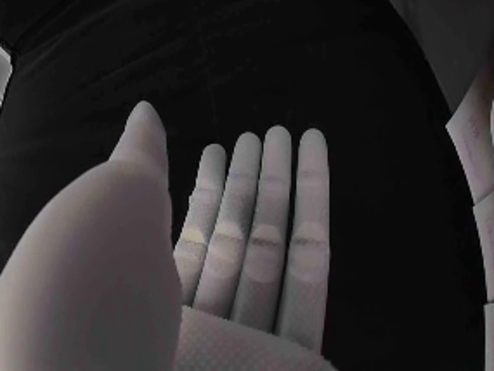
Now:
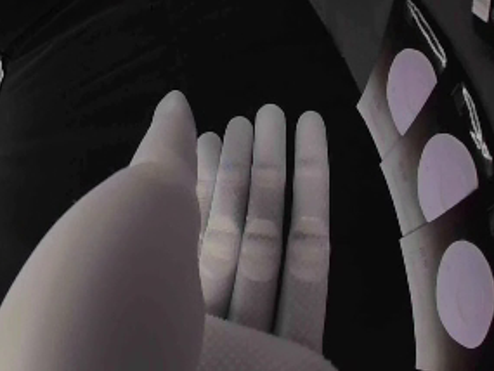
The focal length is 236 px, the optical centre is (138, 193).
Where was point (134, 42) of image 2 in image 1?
[152, 34]
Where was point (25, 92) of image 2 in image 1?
[33, 89]
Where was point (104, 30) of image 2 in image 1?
[119, 21]
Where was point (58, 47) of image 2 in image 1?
[68, 41]
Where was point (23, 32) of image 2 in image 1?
[32, 25]
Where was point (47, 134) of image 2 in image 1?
[55, 135]
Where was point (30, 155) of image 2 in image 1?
[36, 157]
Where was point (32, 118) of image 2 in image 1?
[39, 117]
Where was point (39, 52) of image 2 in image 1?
[48, 47]
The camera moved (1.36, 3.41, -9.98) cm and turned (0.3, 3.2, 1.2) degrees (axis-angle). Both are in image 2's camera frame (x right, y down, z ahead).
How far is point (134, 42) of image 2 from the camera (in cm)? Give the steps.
Match in image 1: (152, 34)
Lens distortion: too large to triangulate
Depth ~ 89.6 cm
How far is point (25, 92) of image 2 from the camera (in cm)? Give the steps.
Match in image 1: (33, 89)
Lens distortion: too large to triangulate
Depth ~ 126.3 cm
